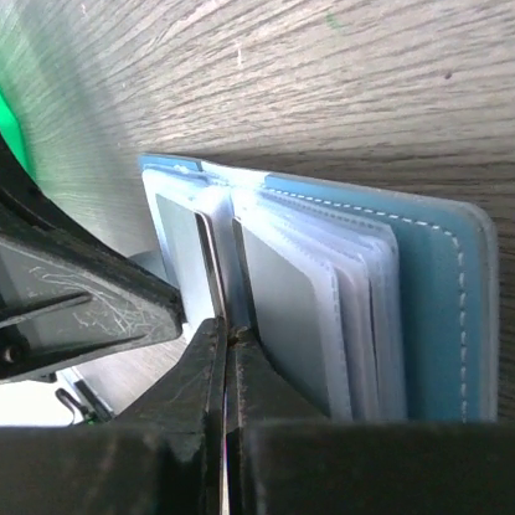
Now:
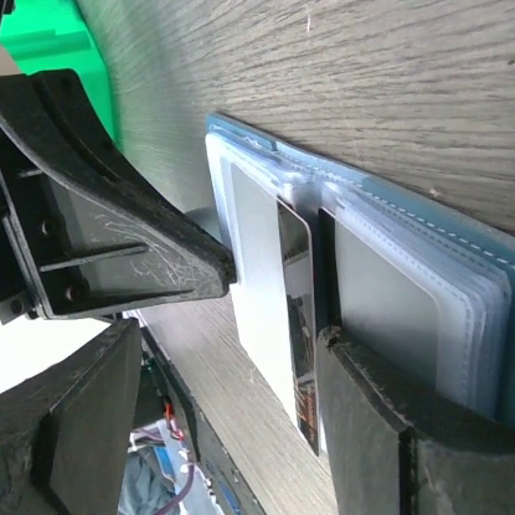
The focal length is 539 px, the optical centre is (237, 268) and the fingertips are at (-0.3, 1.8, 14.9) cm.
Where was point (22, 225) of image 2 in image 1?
out of view
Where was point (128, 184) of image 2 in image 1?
[62, 231]
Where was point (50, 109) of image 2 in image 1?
out of view
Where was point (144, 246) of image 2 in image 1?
[87, 295]
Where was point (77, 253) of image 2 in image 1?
[13, 311]
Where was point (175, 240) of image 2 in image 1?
[121, 285]
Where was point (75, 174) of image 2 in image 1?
[3, 227]
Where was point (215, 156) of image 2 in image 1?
[151, 196]
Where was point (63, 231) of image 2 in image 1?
out of view
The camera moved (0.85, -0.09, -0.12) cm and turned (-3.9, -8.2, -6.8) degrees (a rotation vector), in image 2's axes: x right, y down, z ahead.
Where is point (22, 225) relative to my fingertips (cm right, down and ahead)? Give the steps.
Match in image 1: out of view, so can't triangulate
Depth by eye ≈ 21.4 cm
Right of the camera = (x - centre x) · depth / focal length = (22 - 237) · 21.4 / 539 = -8.5 cm
Down from the camera = (y - centre y) · depth / focal length = (225 - 268) · 21.4 / 539 = -1.7 cm
From the fingertips = (right, down, depth) - fingertips = (-8.5, -1.7, 21.4) - (-0.3, 1.8, 14.9) = (-8.2, -3.5, 6.5) cm
Between the fingers? no
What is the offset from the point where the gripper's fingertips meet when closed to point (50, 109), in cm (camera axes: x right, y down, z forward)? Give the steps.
Match in image 1: out of view, so can't triangulate
Depth by eye ≈ 22.0 cm
Right of the camera = (x - centre x) · depth / focal length = (50 - 237) · 22.0 / 539 = -7.6 cm
Down from the camera = (y - centre y) · depth / focal length = (109 - 268) · 22.0 / 539 = -6.5 cm
From the fingertips = (right, down, depth) - fingertips = (-7.6, -6.5, 22.0) - (-0.3, 1.8, 14.9) = (-7.3, -8.3, 7.1) cm
Between the fingers? no
